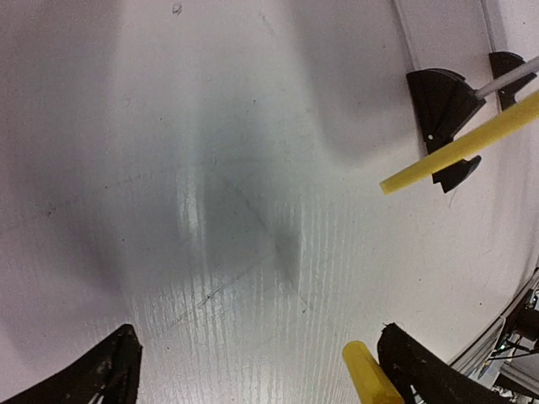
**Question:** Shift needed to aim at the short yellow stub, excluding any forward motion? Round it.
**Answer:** Relative to where the gripper currently aims, the short yellow stub lies 3 cm to the right and 0 cm down.

